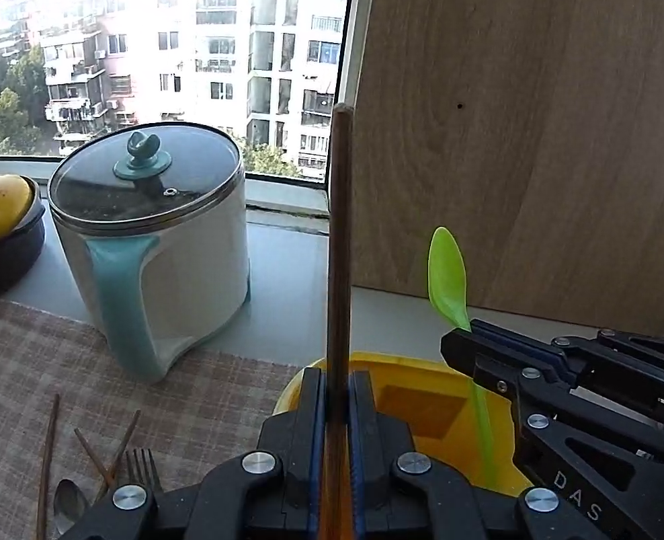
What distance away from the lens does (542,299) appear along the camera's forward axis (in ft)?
1.399

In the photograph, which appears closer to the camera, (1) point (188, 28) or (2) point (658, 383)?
(2) point (658, 383)

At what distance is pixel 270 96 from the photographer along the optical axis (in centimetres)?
46.9

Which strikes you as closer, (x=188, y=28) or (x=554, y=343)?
(x=554, y=343)

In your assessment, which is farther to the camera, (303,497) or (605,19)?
(605,19)

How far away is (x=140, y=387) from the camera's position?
321 millimetres

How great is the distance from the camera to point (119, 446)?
0.904 feet

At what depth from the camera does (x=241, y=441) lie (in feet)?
0.986

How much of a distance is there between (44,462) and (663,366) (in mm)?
406

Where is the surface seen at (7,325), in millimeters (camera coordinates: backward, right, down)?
(-337, -345, 58)

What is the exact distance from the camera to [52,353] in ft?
1.076

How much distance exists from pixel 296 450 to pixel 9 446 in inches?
13.22

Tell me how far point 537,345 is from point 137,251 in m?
0.234

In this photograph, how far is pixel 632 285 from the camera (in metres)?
0.399

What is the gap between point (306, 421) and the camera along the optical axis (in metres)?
0.092

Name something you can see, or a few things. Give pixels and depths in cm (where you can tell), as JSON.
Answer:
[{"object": "yellow plastic bin", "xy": [500, 424], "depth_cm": 22.5}, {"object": "large wooden board", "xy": [567, 122], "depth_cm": 31.9}, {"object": "fork", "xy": [144, 468], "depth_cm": 26.9}, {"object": "metal spoon", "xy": [70, 502], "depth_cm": 22.8}, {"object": "brown wooden chopstick", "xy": [340, 229]}]

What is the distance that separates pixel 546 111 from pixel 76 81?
58.3 centimetres

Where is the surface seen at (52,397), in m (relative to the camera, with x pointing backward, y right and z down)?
(-0.296, -0.249, 0.112)
